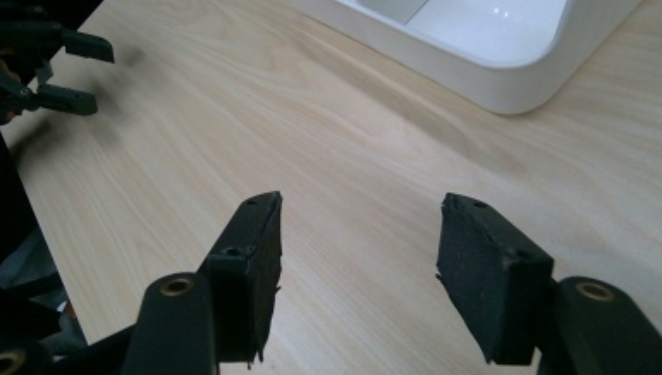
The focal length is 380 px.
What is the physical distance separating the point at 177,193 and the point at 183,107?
0.085 m

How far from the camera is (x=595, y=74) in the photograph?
189 mm

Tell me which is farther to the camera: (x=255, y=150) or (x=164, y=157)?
(x=164, y=157)

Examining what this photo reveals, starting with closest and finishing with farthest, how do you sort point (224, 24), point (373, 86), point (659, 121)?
point (659, 121), point (373, 86), point (224, 24)

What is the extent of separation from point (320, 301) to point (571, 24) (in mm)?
167

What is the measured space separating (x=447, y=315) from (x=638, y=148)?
0.113 metres

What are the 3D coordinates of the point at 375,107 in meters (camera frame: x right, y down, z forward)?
(0.028, -0.050, 0.236)

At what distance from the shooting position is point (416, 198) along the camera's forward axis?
20.1 cm

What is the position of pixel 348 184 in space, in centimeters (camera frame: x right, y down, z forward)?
(1.0, -0.1, 22.1)

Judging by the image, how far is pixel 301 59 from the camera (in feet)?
0.925

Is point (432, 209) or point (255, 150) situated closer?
point (432, 209)

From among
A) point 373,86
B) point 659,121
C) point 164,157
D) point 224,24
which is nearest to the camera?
point 659,121

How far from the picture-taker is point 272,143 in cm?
26.0

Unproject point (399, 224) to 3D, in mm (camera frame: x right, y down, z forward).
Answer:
(36, 20, 199)

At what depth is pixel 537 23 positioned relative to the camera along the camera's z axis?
213 mm

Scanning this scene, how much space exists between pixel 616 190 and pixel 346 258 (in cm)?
12.9

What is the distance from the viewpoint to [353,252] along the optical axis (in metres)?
0.203

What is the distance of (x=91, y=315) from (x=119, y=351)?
0.827 ft

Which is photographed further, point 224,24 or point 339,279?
point 224,24

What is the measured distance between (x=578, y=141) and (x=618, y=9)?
0.064m

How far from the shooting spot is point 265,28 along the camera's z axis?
0.316 meters

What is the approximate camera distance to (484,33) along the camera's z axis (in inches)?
8.82

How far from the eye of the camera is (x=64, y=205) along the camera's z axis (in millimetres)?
334
